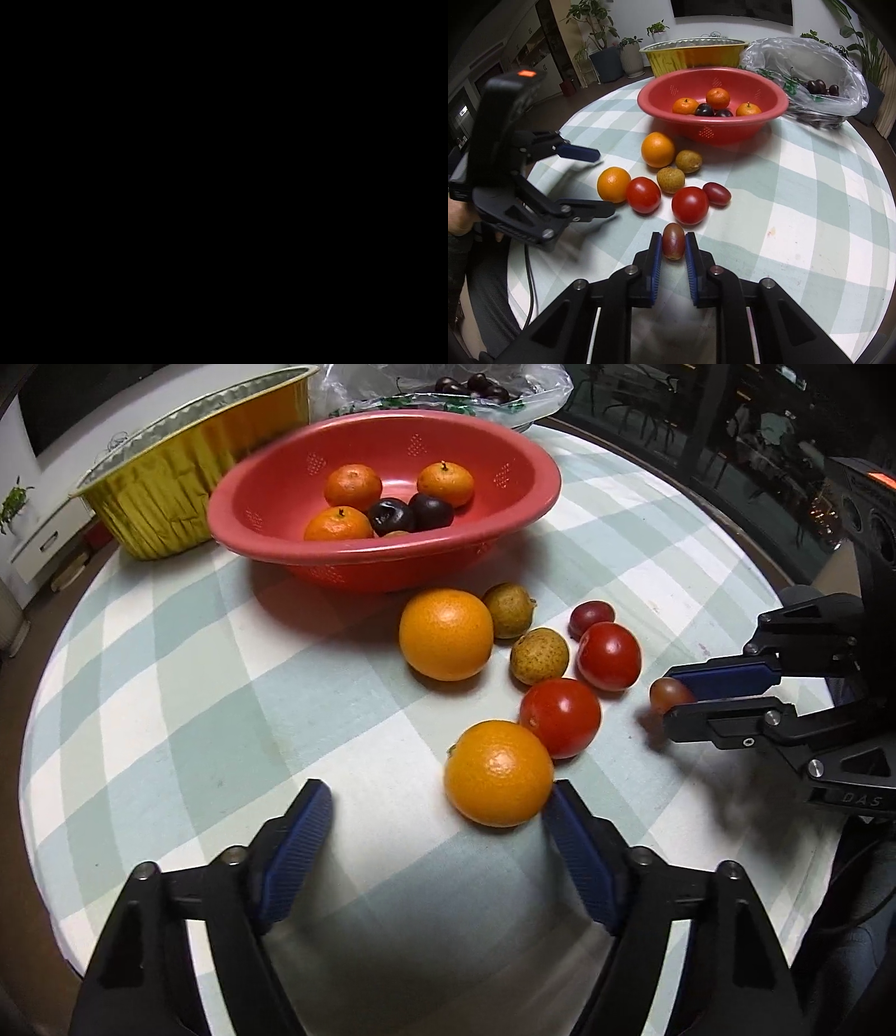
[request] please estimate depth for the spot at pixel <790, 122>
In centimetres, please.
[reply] 21.1
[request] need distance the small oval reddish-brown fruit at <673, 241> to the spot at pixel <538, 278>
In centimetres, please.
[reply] 16.6
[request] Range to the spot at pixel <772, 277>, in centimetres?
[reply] 10.9
